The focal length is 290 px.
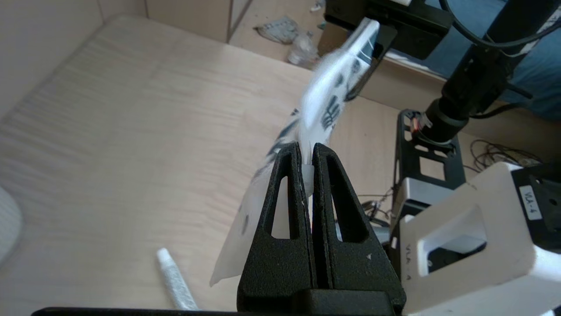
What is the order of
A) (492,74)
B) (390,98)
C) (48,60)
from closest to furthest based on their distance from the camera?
(48,60), (492,74), (390,98)

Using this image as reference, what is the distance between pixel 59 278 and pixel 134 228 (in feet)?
0.214

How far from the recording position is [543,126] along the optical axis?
4.982 ft

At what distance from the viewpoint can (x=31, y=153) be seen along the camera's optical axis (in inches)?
11.22

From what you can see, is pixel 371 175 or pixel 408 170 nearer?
pixel 408 170

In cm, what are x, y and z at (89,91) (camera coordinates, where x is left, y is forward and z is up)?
(23.3, 34.4, 8.4)

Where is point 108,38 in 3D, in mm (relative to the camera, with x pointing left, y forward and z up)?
(246, 402, 174)

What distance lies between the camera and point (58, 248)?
0.243m

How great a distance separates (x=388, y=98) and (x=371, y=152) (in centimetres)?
39.8

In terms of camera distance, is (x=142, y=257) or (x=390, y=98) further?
(x=390, y=98)

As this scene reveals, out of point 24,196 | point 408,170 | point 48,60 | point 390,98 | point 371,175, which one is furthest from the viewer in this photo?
point 390,98

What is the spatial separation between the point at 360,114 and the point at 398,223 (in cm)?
114.7

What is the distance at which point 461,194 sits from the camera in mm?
399

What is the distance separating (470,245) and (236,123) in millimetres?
467

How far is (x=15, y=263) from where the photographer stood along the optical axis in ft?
0.755

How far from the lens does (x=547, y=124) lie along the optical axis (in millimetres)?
1497

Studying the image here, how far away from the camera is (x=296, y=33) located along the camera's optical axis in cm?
186.1

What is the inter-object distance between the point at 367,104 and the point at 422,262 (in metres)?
1.344

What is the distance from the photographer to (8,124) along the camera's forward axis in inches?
11.73

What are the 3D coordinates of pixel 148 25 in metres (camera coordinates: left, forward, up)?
(0.205, 0.437, 0.209)

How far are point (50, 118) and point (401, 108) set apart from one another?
1.697 meters

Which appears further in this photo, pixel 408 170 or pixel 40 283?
pixel 408 170

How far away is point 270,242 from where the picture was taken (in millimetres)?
82
